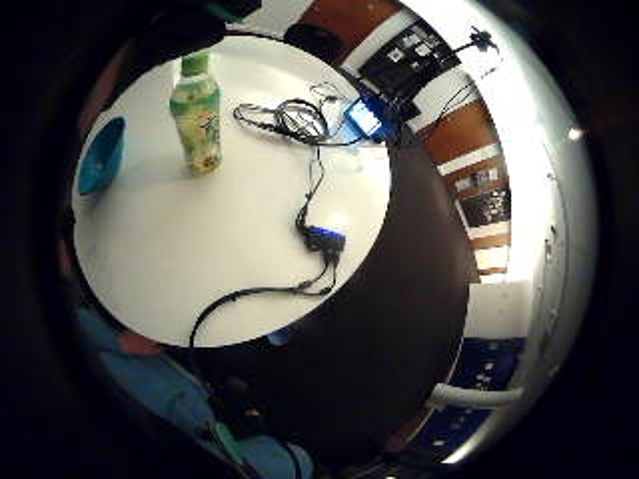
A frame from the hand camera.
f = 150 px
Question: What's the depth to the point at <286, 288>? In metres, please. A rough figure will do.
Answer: ~0.25 metres

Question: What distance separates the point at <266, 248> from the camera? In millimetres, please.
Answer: ~258 millimetres

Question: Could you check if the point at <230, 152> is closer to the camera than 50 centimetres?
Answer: yes

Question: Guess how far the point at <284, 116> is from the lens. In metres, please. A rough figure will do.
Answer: ~0.33 metres

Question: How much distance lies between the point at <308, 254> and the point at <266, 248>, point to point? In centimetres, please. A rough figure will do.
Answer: ~8 centimetres

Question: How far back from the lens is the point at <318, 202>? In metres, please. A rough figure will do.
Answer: ~0.33 metres

